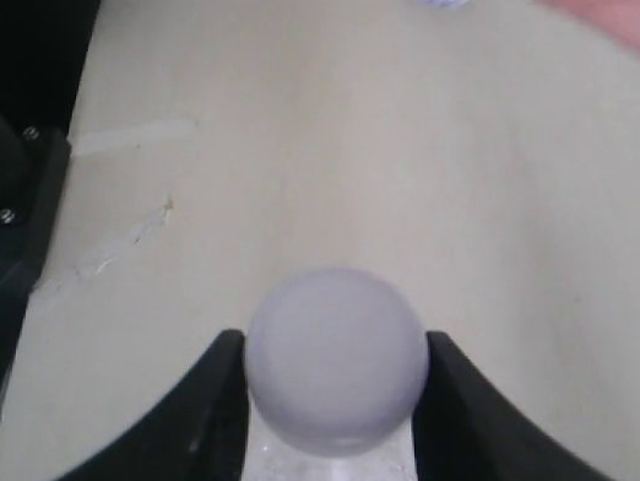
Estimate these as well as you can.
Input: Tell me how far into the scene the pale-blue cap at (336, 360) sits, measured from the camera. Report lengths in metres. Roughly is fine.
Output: Around 0.11 m.
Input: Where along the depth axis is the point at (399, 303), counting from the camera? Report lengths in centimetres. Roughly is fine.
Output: 11 cm, roughly.
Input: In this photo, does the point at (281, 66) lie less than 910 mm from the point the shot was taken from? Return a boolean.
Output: True
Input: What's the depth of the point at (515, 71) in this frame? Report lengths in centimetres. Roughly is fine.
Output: Close to 47 cm.
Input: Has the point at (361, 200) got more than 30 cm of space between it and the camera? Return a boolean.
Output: True
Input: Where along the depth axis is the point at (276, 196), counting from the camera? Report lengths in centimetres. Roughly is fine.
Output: Around 42 cm.
